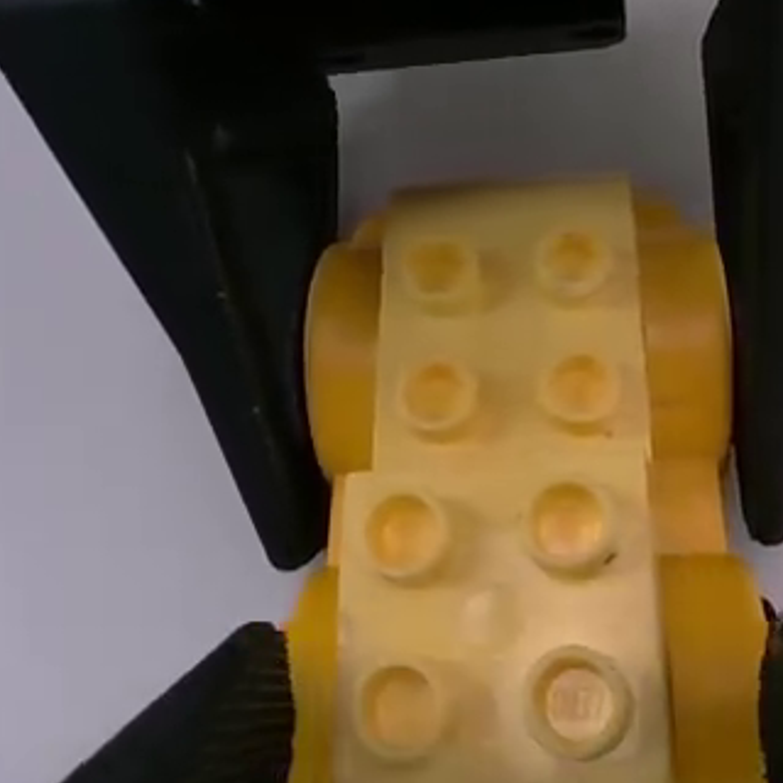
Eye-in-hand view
The depth of the rounded block located at (x=571, y=527) is 99 mm.
In reality, the rounded yellow brick located at (x=581, y=698) is 10 mm wide.
